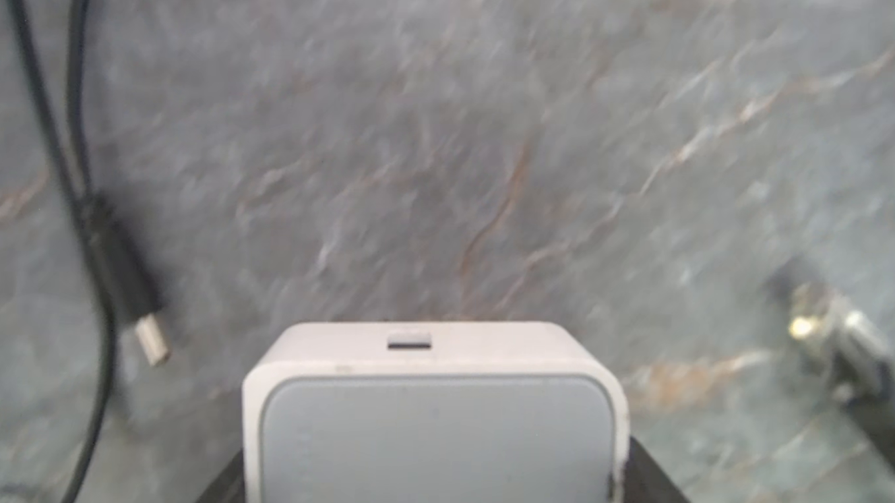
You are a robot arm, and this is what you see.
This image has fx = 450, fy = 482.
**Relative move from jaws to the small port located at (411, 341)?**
Left by 0 cm / up by 3 cm / forward by 1 cm.

